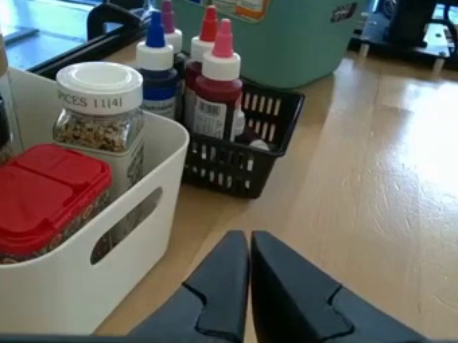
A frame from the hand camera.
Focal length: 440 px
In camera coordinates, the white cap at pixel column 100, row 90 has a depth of 21.5 centimetres.
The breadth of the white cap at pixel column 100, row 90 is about 4.2 centimetres.
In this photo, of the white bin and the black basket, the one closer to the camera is the white bin.
